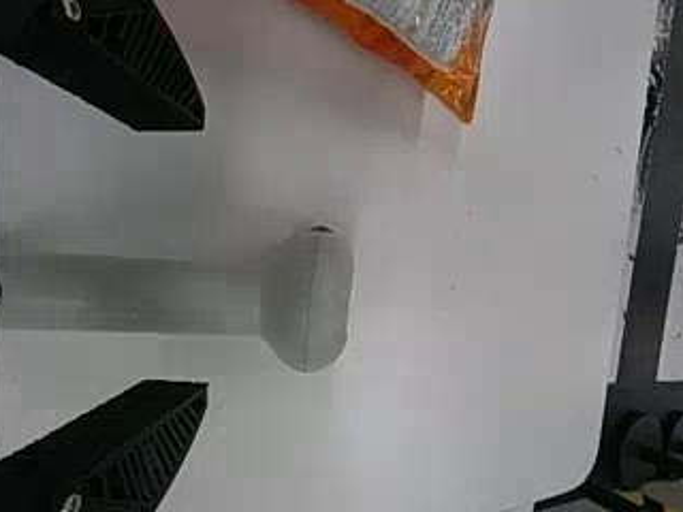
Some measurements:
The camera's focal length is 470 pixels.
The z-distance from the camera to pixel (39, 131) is 20 centimeters.
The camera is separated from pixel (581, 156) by 38 centimeters.
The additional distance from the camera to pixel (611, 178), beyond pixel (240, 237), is 15 centimeters.
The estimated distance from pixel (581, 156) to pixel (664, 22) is 191 centimeters.
